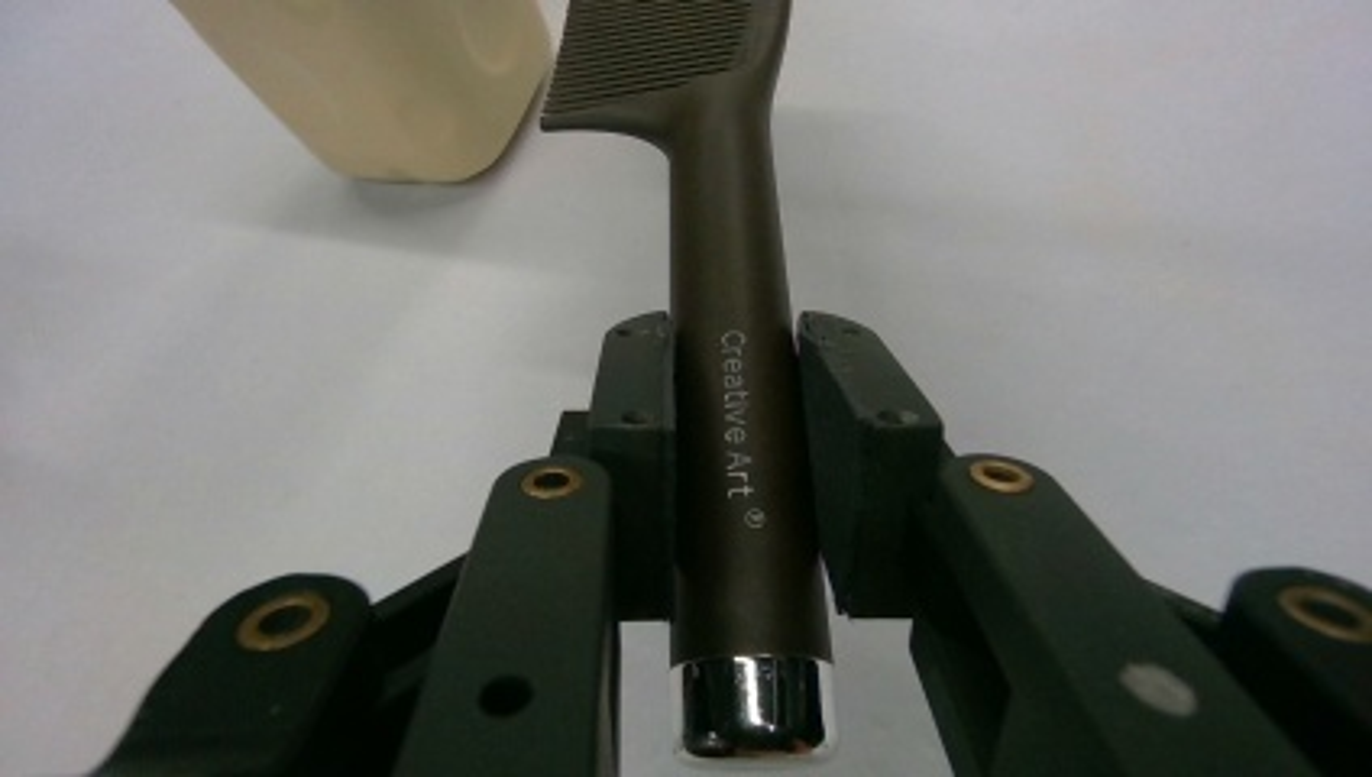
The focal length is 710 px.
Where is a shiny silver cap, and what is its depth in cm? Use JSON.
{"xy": [755, 713], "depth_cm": 6.9}
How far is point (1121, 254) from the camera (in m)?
0.185
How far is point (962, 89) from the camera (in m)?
0.225
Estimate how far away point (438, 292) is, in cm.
23.7
